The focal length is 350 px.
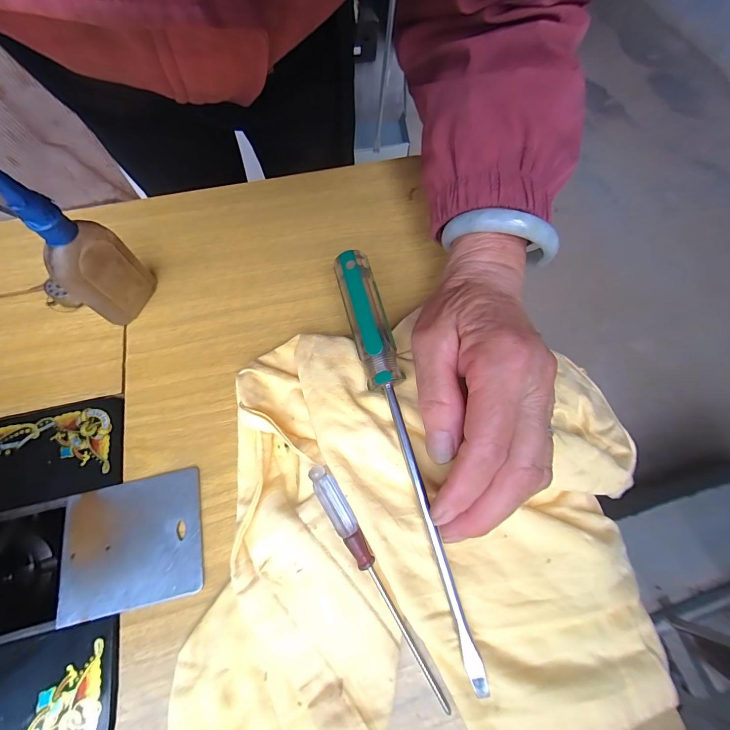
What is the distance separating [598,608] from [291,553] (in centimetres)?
15.4

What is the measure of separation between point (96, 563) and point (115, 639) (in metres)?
0.038

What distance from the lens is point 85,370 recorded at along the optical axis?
23.5cm

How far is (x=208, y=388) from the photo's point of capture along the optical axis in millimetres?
229

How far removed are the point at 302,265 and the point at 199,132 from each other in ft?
1.428

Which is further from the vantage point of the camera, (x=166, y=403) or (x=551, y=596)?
(x=166, y=403)

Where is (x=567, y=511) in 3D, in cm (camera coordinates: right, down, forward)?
(10.9, 7.9, 18.8)

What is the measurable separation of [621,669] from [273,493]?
0.618 ft

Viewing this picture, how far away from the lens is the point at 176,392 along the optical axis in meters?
0.229

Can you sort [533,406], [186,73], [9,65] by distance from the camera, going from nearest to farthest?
[533,406] → [186,73] → [9,65]

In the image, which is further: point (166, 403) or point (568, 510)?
point (166, 403)

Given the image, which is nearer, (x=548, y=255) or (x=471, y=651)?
(x=471, y=651)

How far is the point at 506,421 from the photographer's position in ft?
0.501

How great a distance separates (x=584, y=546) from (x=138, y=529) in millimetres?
239

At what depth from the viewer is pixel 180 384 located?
0.758 ft

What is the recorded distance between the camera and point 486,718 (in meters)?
0.161

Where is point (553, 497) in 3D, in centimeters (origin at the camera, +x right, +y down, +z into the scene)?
(10.4, 7.3, 19.4)

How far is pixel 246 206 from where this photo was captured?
294mm

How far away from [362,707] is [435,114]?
32.8 centimetres

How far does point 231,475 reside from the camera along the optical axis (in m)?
0.209

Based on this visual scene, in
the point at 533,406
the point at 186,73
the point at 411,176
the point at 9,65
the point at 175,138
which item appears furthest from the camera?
the point at 9,65

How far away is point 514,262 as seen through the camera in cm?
21.1

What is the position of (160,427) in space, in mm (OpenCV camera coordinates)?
(-128, 39, 219)
